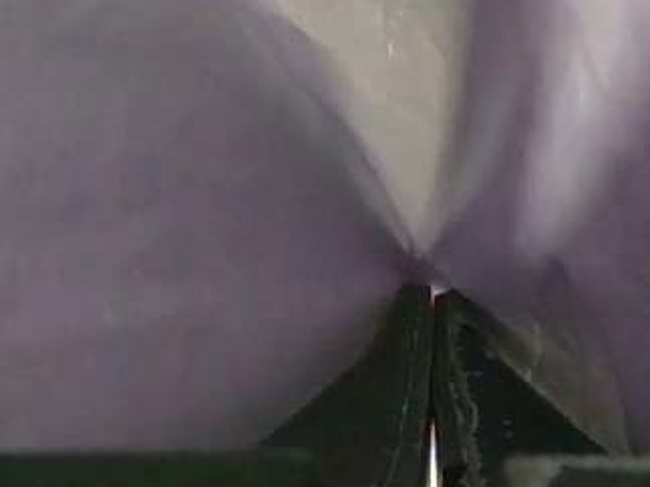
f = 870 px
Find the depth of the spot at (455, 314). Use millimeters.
126
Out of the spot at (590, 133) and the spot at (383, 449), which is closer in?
spot at (383, 449)
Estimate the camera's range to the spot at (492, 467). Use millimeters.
74
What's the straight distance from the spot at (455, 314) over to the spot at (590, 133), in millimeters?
34
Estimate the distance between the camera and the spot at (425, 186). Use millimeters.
141
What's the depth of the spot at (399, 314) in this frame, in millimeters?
127
